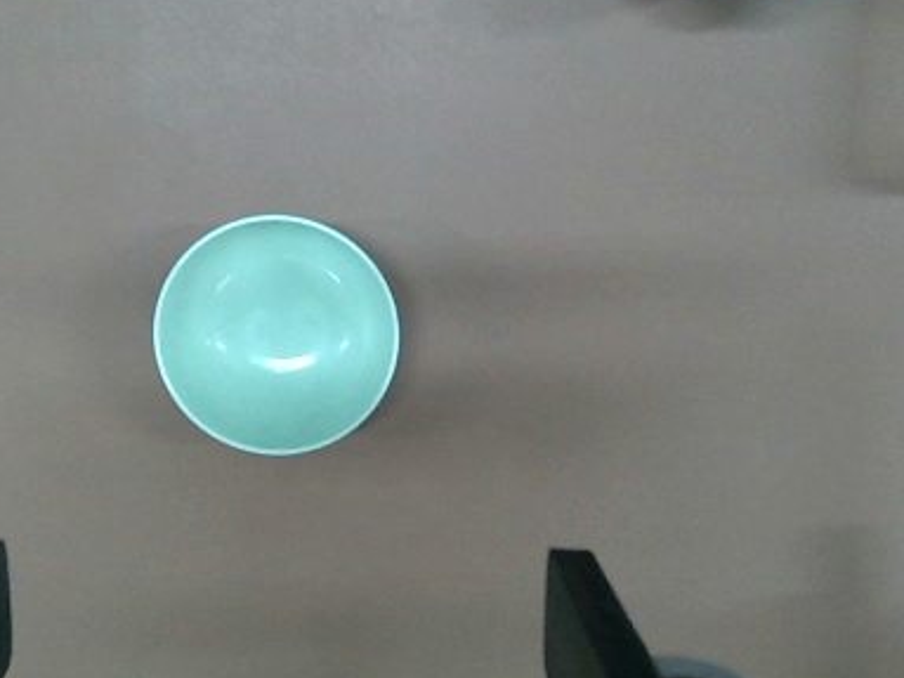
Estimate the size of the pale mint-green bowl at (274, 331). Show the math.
Physical size ≈ 14.0 cm
Opposite edges: (190, 248), (362, 420)
Apparent size = √((362 - 190)² + (420 - 248)²) = 243 px
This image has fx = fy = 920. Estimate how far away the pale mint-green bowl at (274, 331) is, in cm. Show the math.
Distance = focal length × physical size / apparent size = 920 × 14.0 / 243 = 53.0 cm
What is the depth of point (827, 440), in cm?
56.2
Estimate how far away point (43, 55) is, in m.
0.540
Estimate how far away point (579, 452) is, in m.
0.566
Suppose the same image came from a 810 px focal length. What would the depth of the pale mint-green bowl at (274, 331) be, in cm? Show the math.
Distance = focal length × physical size / apparent size = 810 × 14.0 / 243 = 46.7 cm
